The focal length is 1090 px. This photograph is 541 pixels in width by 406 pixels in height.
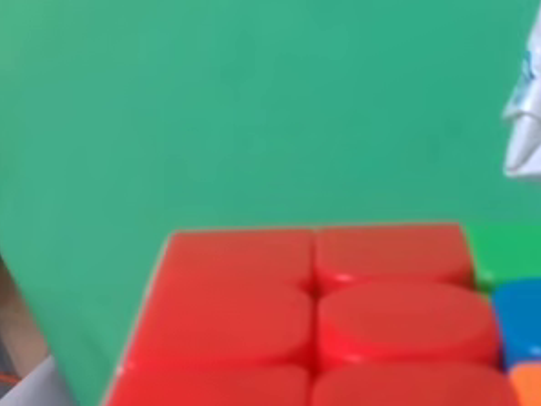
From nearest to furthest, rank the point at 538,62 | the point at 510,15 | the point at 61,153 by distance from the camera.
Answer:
the point at 538,62 → the point at 510,15 → the point at 61,153

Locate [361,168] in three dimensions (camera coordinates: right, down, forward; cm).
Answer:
(3.2, -1.2, 38.1)

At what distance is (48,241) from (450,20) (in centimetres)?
18.9

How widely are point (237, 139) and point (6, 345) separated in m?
0.87

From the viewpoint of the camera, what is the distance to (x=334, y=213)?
38.4 centimetres

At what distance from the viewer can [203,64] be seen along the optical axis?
1.392 ft

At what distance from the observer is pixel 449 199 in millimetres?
361

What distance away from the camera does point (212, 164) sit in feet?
1.36

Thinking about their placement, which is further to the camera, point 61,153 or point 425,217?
point 61,153

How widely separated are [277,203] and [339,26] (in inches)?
2.65

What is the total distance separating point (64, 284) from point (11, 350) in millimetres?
797

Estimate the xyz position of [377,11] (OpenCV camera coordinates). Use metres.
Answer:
(0.038, -0.067, 0.385)

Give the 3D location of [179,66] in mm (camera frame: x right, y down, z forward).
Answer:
(-35, -53, 430)

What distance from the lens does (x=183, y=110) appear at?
426 millimetres

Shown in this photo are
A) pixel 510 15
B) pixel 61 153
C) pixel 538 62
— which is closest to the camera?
pixel 538 62

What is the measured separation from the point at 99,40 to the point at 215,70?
0.06 meters

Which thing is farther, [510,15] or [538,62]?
[510,15]

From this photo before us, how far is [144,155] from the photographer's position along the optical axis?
0.43m

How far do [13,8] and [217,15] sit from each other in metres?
0.11

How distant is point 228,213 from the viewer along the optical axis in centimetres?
40.9

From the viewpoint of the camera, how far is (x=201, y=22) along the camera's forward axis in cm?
42.7

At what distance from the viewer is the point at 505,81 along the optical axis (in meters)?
0.36

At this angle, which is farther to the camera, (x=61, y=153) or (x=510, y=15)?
(x=61, y=153)
